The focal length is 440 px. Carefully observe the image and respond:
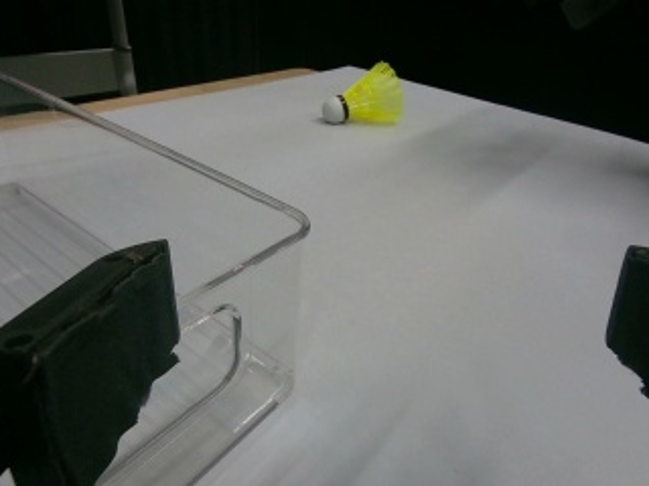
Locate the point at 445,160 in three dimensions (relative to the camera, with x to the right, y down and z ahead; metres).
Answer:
(0.114, -0.077, 0.409)

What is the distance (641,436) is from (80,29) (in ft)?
5.922

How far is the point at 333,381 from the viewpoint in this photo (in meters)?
0.188

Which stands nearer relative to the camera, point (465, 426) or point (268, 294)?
point (268, 294)

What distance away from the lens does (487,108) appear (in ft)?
1.875

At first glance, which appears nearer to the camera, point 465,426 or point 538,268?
point 465,426

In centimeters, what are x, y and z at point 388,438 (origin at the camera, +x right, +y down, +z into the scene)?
(2.5, 7.6, 16.8)

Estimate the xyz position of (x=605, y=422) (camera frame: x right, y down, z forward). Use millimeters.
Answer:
(121, 78, 182)

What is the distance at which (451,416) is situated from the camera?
0.178 m

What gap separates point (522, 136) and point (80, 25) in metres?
1.556

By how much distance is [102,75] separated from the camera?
1606mm

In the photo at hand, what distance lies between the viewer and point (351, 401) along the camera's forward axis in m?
0.181

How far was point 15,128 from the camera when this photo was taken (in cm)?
26.9

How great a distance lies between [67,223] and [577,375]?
289mm

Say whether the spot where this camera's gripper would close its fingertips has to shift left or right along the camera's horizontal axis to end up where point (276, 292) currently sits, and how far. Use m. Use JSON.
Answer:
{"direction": "left", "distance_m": 0.031}

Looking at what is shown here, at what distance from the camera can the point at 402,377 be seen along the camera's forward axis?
0.193 meters

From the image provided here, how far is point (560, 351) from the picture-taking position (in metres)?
0.214

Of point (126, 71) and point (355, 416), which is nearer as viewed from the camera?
point (355, 416)

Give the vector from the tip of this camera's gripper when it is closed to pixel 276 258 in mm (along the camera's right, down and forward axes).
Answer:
(-30, -3, 17)

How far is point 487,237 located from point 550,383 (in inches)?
4.88

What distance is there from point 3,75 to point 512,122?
1.638 ft

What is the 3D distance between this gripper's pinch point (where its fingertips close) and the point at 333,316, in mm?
113

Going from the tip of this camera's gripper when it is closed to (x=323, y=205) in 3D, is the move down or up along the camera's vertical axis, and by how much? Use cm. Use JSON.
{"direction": "up", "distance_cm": 3.4}

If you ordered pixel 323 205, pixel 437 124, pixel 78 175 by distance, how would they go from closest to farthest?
pixel 78 175 → pixel 323 205 → pixel 437 124

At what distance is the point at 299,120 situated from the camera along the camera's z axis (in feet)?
1.514

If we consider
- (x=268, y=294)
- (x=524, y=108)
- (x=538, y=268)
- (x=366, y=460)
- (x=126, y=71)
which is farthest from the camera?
(x=126, y=71)

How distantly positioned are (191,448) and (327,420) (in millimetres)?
50
